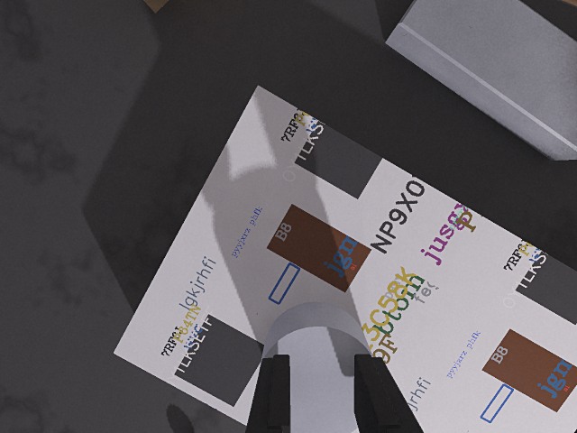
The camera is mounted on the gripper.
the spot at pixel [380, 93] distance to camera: 192 millimeters.
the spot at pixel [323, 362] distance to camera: 147 millimeters.
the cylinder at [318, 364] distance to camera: 147 millimeters.
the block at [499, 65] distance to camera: 164 millimeters.
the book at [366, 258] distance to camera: 170 millimeters.
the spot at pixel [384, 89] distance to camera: 192 millimeters.
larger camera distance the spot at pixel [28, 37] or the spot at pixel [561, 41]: The spot at pixel [28, 37].
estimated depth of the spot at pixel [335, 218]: 168 millimeters.
